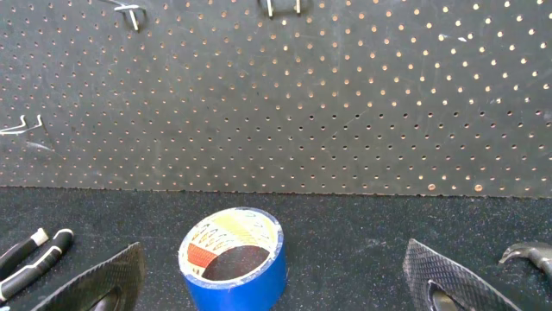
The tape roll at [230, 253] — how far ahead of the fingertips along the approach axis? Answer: 13.5 centimeters
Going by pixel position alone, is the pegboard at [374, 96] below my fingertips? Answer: no
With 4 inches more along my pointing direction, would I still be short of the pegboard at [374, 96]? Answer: yes
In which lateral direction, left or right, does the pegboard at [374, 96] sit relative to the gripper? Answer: right
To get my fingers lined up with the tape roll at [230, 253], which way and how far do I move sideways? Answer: left 4.8 centimeters
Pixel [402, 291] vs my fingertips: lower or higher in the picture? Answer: lower
